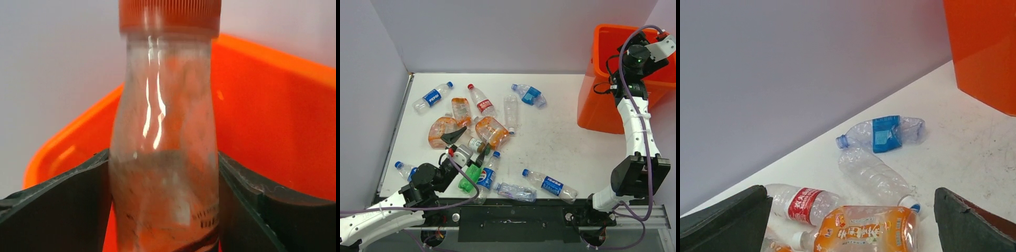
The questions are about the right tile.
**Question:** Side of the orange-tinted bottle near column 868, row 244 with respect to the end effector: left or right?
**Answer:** Right

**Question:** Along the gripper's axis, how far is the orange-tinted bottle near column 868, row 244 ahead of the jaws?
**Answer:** 2.9 in

